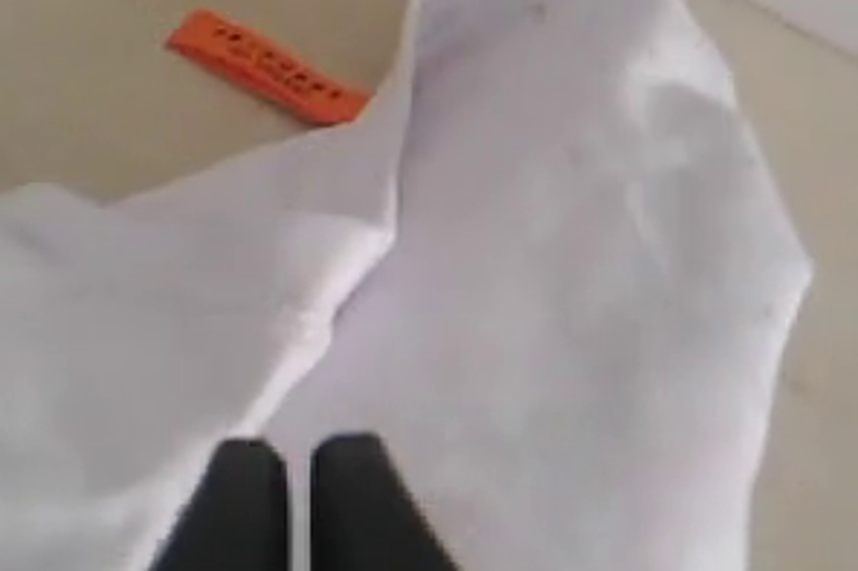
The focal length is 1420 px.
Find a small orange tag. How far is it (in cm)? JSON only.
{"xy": [224, 47], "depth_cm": 34.8}
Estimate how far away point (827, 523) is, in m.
0.293
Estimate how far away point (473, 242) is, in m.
0.325
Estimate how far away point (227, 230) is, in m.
0.314
